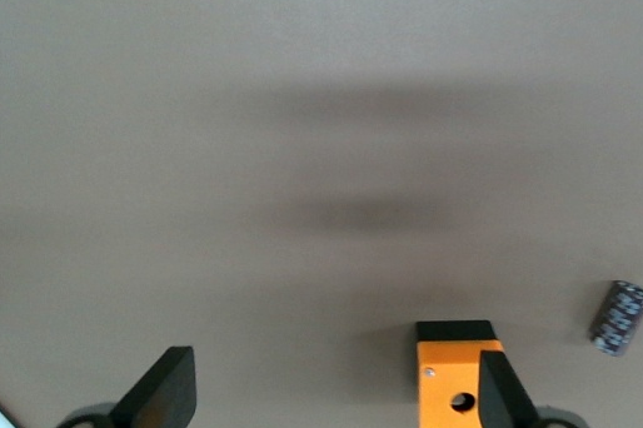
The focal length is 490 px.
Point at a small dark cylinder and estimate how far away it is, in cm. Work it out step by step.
Location: (621, 317)
Edges: (601, 351), (635, 284)
Size in pixels = √((635 - 601)² + (351 - 284)²) = 75 px
True size ≈ 6.7 cm
Depth = focal length × true size / size in pixels = 490 × 6.7 / 75 = 43.8 cm
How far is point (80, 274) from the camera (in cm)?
43.7
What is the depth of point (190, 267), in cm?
43.3
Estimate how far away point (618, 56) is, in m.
0.374
